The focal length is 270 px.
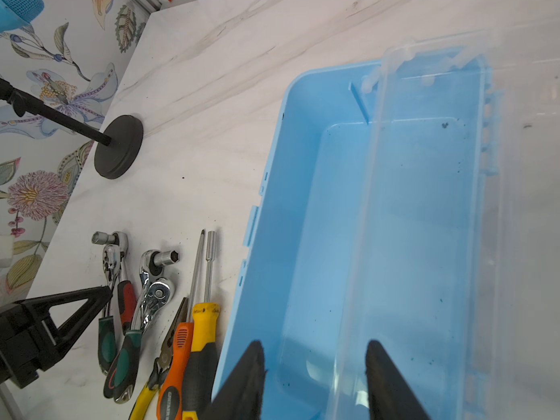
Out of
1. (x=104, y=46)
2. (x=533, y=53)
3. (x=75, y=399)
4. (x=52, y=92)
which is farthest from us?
(x=104, y=46)

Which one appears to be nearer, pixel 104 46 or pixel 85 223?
pixel 85 223

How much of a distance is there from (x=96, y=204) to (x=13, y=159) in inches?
7.62

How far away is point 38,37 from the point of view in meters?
0.55

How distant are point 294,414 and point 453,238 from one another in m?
0.18

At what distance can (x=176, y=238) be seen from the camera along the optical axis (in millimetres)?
380

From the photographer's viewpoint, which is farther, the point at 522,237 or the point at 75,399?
the point at 75,399

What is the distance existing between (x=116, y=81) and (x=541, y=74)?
0.76 meters

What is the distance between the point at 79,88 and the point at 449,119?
0.70 meters

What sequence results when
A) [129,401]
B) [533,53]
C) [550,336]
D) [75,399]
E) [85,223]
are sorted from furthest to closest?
1. [85,223]
2. [75,399]
3. [129,401]
4. [533,53]
5. [550,336]

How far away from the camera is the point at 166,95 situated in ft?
1.62

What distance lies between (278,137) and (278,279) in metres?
0.12

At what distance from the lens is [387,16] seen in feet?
0.94

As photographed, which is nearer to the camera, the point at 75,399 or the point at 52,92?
the point at 75,399

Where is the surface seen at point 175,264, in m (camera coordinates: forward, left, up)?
(0.368, 0.132, -0.065)

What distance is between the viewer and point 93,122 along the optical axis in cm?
63.8

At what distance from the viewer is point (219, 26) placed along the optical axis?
465mm

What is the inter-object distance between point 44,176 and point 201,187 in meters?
0.42

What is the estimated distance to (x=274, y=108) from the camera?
0.35 meters

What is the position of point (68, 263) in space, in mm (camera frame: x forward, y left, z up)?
(510, 356, -86)

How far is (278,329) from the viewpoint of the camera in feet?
0.82

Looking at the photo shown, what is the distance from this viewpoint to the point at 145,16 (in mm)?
667

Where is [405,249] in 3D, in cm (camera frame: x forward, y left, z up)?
(21.5, -10.5, -3.1)
